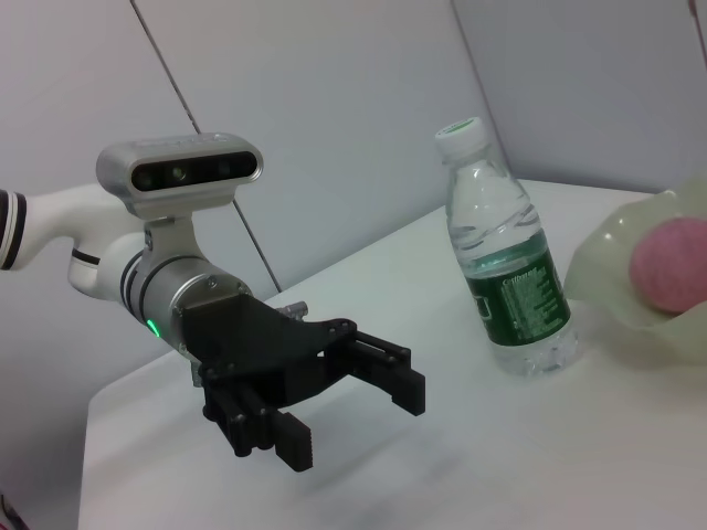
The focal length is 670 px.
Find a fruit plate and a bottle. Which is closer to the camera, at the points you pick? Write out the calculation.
Fruit plate: at (598, 281), depth ≈ 46.9 cm
Bottle: at (497, 236), depth ≈ 42.3 cm
Comparison: 42.3 < 46.9
Closer to the camera: bottle
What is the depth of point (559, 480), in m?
0.369
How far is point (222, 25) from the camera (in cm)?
77.6
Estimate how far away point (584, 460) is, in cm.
37.5
